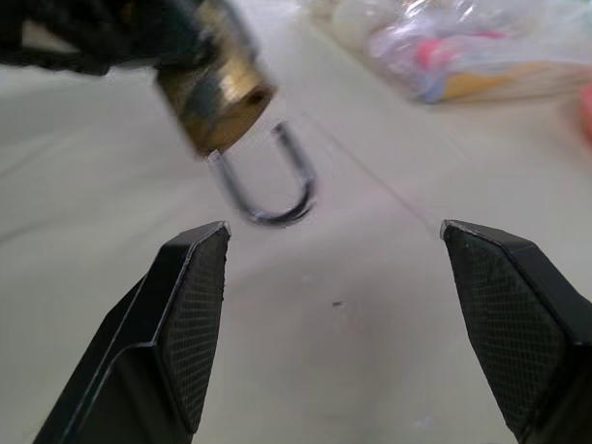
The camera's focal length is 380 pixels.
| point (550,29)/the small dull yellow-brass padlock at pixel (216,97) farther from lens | Point (550,29) |
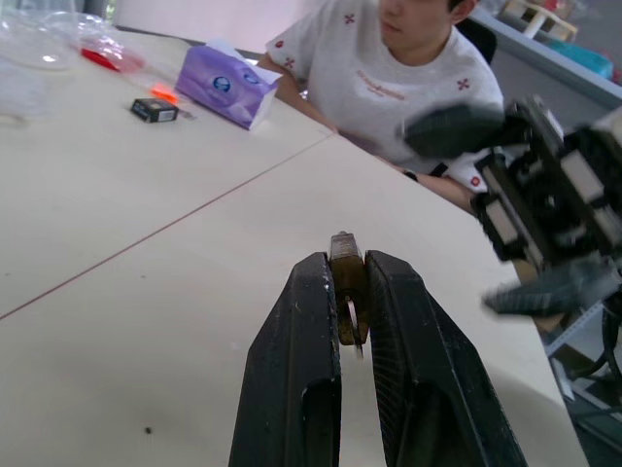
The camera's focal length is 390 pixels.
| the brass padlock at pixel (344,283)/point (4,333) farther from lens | Point (4,333) |
